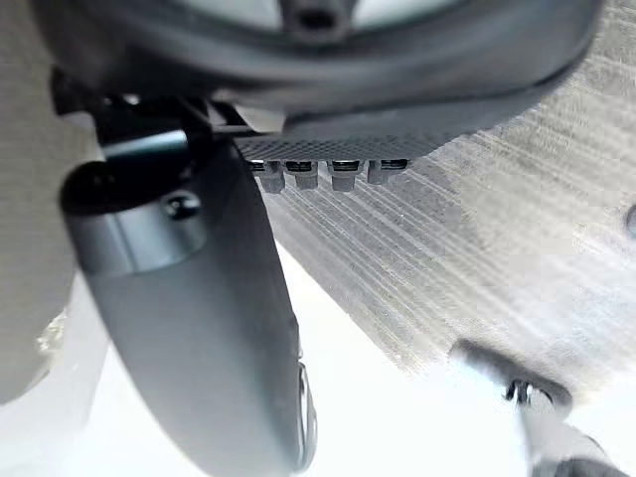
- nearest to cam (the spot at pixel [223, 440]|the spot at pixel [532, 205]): The spot at pixel [223, 440].
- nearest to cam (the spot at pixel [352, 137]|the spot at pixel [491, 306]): The spot at pixel [352, 137].
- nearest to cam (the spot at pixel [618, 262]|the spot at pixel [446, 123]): The spot at pixel [446, 123].
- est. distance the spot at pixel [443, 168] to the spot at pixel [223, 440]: 58.1 cm.
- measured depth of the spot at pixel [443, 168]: 55.7 cm.
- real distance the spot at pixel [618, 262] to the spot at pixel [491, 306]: 18.6 cm.
